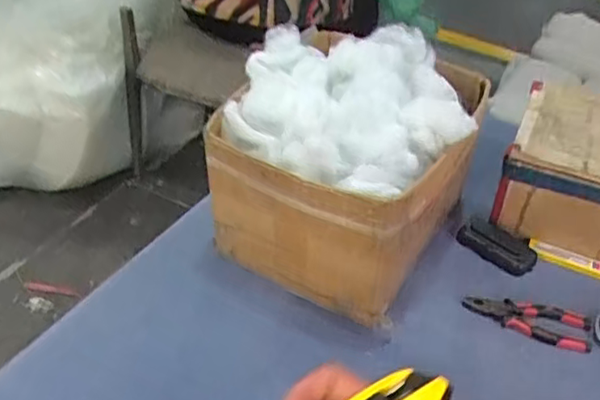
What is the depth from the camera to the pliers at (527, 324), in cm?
75.0
